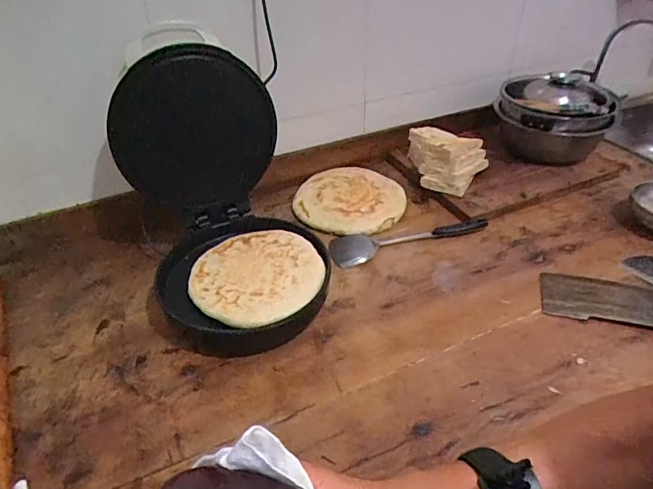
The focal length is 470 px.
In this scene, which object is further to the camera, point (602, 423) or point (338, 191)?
point (338, 191)

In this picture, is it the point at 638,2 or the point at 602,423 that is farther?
the point at 638,2

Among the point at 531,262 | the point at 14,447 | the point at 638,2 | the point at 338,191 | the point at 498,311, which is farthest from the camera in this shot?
the point at 638,2

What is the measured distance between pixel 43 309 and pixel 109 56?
457 mm

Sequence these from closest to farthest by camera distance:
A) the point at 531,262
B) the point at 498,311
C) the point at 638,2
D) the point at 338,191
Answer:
the point at 498,311
the point at 531,262
the point at 338,191
the point at 638,2

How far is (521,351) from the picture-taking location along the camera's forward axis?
761 millimetres

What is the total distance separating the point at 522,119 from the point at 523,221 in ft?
0.767

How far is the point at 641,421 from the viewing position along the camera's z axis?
310 millimetres

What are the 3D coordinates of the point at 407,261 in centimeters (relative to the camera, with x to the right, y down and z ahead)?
(15.9, 3.4, 93.0)

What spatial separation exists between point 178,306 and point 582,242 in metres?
0.815

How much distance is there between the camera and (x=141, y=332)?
2.582 ft

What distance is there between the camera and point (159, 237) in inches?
37.28

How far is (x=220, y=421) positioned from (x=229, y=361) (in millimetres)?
104

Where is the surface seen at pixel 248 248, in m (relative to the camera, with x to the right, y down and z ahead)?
(-0.138, 0.007, 0.838)

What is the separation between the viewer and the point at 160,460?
620 mm

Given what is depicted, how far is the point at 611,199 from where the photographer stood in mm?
1119

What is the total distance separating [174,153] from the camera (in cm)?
86.3

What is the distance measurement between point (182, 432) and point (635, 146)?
1.704 metres

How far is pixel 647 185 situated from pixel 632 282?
0.308 metres

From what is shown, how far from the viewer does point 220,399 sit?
68.8 cm

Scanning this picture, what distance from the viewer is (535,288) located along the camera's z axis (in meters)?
0.866

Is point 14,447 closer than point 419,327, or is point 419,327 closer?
point 14,447

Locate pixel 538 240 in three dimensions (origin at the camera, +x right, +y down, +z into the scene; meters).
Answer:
(0.440, -0.008, 0.982)
